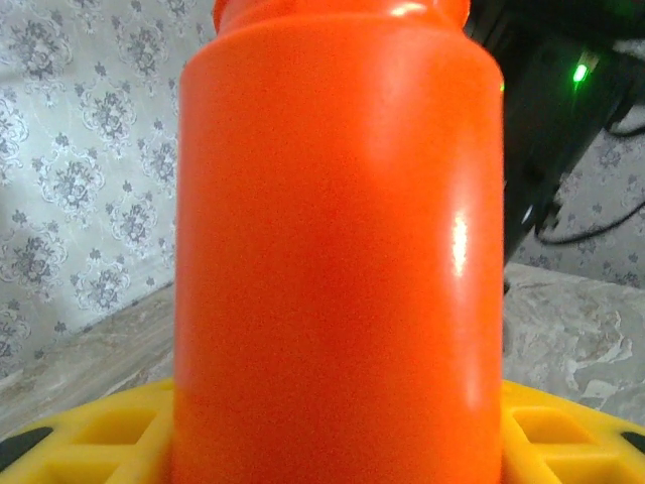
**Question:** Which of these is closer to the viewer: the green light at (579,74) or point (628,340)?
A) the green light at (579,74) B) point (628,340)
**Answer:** A

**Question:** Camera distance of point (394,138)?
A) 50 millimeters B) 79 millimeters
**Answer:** A

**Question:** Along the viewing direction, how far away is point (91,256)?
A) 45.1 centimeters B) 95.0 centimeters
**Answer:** A

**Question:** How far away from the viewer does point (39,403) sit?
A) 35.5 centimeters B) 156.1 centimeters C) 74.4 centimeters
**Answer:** A

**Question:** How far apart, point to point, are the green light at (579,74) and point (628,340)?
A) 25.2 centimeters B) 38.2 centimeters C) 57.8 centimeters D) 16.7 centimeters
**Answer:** B

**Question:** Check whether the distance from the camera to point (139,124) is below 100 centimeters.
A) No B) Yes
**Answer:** B

